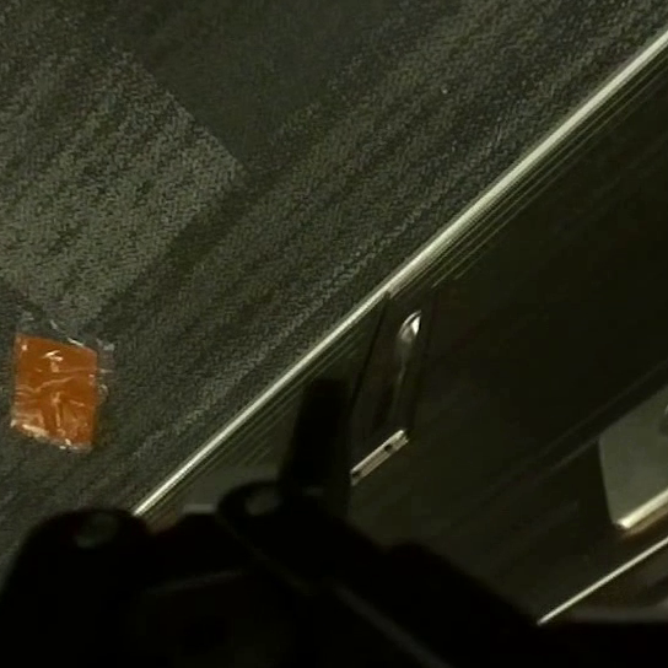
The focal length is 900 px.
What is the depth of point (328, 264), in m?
1.056
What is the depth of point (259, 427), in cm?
116.4
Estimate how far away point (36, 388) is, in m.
1.157
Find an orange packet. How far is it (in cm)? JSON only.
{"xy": [57, 393], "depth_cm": 115.7}
